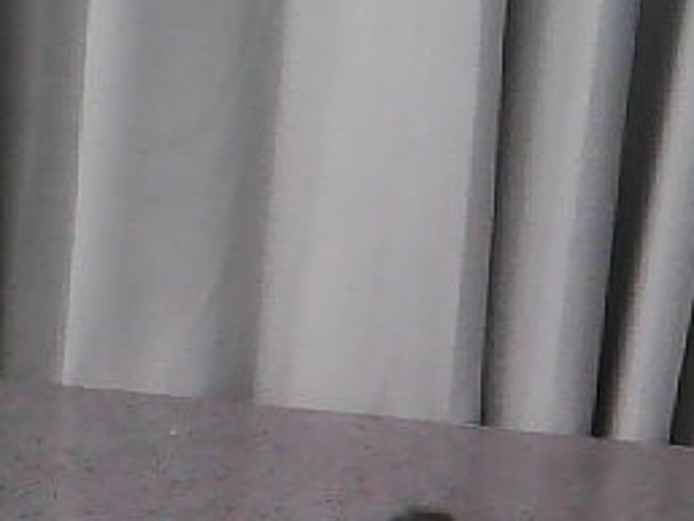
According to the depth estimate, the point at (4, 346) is 31.7 inches from the camera.
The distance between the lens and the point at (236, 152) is 30.7 inches.
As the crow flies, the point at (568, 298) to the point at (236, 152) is 8.4 inches.
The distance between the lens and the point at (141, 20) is 29.3 inches.
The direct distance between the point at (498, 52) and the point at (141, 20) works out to 7.9 inches.
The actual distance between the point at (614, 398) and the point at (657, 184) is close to 5.3 inches.
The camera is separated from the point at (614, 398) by 31.7 inches.
